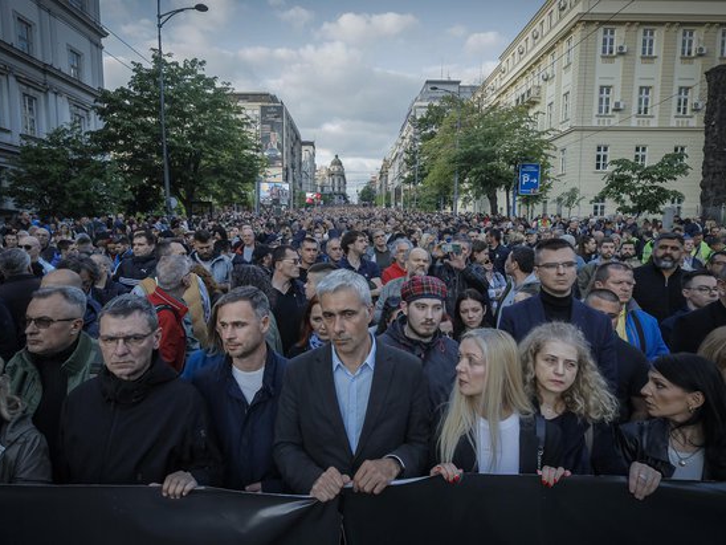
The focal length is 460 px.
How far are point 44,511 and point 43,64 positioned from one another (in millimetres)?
36802

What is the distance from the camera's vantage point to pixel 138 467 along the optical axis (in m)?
2.33

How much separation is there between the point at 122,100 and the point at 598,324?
104 ft

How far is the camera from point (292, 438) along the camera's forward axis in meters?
2.45

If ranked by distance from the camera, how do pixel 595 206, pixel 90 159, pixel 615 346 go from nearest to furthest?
pixel 615 346
pixel 90 159
pixel 595 206

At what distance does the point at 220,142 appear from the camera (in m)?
30.3

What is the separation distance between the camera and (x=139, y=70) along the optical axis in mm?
28284

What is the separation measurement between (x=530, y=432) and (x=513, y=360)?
371mm

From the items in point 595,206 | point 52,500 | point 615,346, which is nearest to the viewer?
point 52,500

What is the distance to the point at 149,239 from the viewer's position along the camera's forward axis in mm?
7123

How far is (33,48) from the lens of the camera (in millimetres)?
29930

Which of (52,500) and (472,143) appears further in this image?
(472,143)

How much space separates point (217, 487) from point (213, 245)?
7248mm

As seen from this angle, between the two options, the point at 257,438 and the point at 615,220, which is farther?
the point at 615,220

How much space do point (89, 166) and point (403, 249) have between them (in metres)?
20.1

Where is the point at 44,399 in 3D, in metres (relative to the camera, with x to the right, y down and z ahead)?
(-1.89, 0.75, 2.73)

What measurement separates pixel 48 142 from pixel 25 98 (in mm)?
10958

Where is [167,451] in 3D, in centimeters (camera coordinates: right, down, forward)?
(-99, 90, 233)

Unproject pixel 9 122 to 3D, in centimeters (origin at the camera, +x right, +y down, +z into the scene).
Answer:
(-2064, -875, 2692)

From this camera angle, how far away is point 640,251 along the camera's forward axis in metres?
12.8

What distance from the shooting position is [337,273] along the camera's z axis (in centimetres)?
265

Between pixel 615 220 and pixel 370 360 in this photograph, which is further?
pixel 615 220

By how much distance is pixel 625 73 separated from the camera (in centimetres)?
3721
